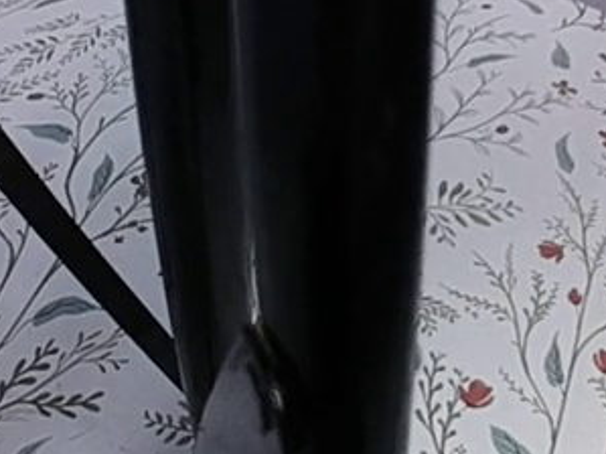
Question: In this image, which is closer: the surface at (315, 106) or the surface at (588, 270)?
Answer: the surface at (315, 106)

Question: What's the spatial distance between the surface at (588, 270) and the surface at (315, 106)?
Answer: 10.4 inches

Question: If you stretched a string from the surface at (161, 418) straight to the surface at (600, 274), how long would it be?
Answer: 7.4 inches

